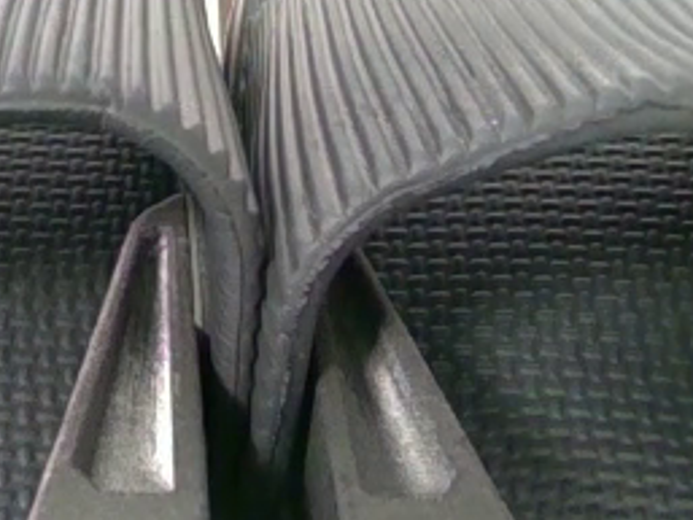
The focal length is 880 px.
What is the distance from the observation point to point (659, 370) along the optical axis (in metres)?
0.12

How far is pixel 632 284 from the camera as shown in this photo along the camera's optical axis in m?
0.13

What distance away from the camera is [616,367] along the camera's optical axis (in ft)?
0.40

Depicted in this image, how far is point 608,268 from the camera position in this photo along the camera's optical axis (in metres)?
0.13

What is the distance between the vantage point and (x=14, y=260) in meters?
0.11

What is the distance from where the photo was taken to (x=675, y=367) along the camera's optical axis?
12.3 centimetres

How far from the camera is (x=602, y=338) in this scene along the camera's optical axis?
12.3 centimetres

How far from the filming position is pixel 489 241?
0.12 metres

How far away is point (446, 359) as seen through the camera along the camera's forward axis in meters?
0.12

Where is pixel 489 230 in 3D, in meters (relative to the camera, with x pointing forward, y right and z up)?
(0.124, 0.018, 0.004)
